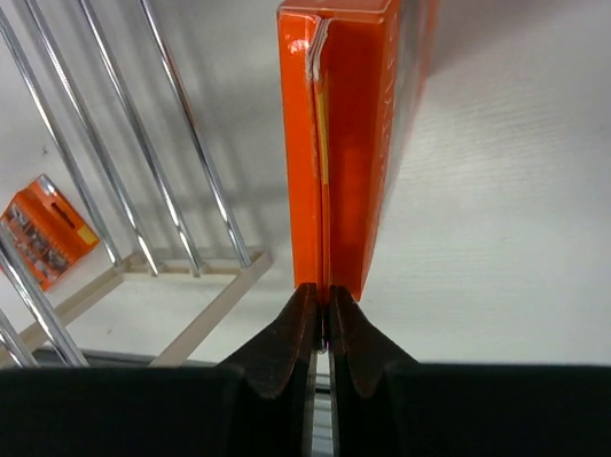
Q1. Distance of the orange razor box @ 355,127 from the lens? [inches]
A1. 4.2 inches

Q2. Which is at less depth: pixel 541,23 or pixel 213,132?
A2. Pixel 541,23

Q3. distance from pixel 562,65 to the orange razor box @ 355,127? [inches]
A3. 7.9 inches

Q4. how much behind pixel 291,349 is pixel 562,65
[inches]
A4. 6.1 inches

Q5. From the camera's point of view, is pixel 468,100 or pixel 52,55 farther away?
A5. Pixel 52,55

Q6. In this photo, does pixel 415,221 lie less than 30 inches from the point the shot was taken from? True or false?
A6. True

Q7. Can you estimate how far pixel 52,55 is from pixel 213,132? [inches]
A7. 6.7 inches

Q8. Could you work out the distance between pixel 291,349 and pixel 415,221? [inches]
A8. 10.2 inches

